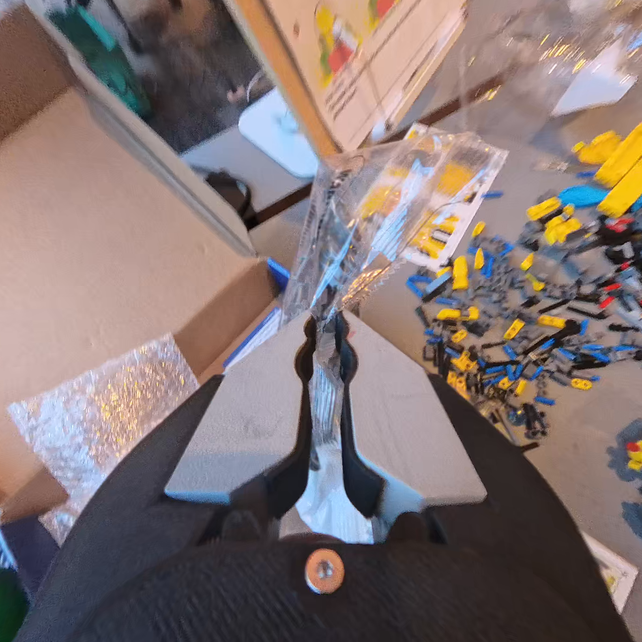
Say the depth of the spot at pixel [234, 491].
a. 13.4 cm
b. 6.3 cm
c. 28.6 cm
b
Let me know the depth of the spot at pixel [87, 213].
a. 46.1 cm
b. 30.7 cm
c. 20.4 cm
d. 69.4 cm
b
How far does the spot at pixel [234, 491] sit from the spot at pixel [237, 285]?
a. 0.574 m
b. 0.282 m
b
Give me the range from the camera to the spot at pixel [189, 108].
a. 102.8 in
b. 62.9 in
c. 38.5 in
b
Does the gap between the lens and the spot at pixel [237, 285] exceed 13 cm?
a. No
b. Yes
b
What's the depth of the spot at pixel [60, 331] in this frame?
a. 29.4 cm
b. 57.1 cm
a
